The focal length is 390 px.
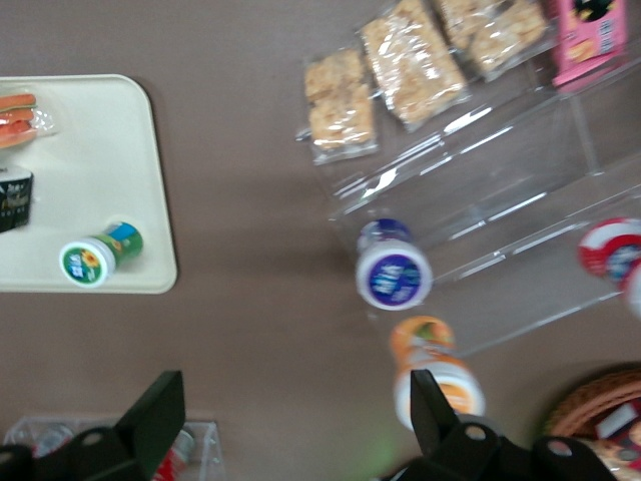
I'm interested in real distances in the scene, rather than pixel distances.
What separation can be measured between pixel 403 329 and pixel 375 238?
8.1 centimetres

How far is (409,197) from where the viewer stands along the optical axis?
0.450 m

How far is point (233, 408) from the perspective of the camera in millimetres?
581

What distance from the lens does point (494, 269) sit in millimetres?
473

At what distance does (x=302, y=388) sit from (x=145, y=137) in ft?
1.295

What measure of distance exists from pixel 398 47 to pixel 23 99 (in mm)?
417

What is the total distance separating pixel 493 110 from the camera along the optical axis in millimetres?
411

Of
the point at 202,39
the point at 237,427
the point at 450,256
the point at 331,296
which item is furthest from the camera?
the point at 237,427

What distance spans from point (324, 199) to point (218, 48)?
0.656ft

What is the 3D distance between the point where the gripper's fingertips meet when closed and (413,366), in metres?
0.147

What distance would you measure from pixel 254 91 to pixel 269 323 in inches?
11.58

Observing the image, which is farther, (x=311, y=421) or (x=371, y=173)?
(x=311, y=421)

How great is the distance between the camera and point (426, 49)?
36.0 centimetres

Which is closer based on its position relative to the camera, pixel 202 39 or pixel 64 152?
pixel 202 39

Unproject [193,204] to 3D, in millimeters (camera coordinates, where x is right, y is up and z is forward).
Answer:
(-161, 45, 474)

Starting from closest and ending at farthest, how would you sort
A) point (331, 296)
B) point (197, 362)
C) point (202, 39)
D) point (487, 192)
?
point (202, 39) < point (487, 192) < point (331, 296) < point (197, 362)

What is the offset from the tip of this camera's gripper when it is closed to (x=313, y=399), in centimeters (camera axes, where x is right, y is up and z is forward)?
(-0.6, -17.9, 41.0)

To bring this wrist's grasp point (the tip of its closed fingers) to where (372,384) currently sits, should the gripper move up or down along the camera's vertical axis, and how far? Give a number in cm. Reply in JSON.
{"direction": "down", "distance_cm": 15.0}

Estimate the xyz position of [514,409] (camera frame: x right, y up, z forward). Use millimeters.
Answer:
(271, -240, 547)

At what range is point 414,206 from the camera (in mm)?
453

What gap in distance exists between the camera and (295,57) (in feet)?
1.341

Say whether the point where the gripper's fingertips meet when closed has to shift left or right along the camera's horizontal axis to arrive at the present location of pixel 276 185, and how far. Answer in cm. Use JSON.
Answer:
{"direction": "left", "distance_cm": 4.7}

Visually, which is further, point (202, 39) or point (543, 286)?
point (543, 286)

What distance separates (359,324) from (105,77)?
1.381ft

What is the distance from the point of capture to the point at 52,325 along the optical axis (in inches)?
21.75

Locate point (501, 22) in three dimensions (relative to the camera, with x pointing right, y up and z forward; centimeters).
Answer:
(15.8, 19.6, 34.2)

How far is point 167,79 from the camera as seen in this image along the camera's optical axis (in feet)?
1.398
